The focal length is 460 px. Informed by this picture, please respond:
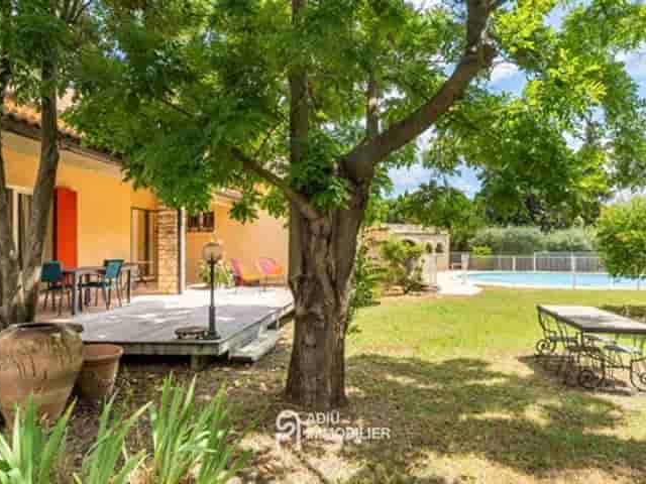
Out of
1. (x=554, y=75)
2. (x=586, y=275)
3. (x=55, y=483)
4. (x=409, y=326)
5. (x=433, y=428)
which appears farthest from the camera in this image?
(x=586, y=275)

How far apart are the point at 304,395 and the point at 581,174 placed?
3679 mm

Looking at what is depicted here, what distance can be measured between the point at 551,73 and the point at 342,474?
3968 millimetres

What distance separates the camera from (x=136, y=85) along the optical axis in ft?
13.4

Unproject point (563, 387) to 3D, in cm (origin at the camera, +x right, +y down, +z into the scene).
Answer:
(329, 199, 621)

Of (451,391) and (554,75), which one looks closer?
(554,75)

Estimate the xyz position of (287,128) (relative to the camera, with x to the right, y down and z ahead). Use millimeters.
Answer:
(-447, -1426, 5772)

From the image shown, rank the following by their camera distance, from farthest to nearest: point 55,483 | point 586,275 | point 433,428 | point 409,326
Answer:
point 586,275 > point 409,326 > point 433,428 > point 55,483

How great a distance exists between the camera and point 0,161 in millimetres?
5373

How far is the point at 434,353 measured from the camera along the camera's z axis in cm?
807

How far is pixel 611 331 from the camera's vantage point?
19.2 ft

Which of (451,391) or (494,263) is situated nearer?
(451,391)

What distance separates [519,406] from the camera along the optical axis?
547 cm

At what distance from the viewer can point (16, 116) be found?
20.4 ft

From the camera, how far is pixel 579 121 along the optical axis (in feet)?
14.5

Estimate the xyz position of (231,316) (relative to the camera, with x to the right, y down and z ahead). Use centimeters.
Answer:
(-173, 141, 876)

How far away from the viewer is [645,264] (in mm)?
11817

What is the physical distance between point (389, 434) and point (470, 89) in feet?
12.9

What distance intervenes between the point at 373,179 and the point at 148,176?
2916 millimetres

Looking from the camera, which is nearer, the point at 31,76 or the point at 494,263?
the point at 31,76

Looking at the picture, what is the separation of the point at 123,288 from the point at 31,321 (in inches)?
253

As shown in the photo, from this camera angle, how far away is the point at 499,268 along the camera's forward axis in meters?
30.2

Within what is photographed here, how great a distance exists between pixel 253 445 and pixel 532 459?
101 inches
